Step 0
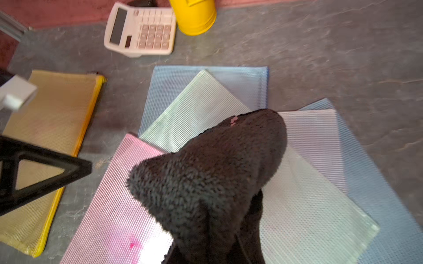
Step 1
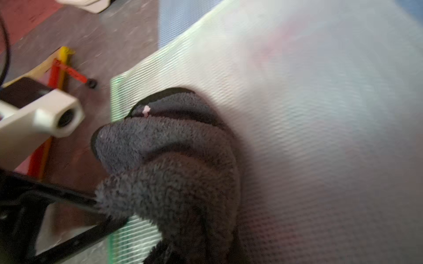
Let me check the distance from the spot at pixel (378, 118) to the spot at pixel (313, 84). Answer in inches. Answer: 1.5 inches
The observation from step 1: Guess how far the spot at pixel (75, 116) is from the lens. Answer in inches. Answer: 5.7 inches
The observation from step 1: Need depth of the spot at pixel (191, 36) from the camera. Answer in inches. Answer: 6.0 inches
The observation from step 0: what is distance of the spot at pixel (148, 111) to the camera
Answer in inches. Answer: 12.2 inches
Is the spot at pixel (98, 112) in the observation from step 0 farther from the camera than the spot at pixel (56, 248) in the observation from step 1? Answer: yes
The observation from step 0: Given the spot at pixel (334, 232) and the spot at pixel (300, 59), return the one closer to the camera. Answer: the spot at pixel (334, 232)
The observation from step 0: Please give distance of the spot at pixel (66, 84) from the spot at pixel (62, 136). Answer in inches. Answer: 5.3 inches
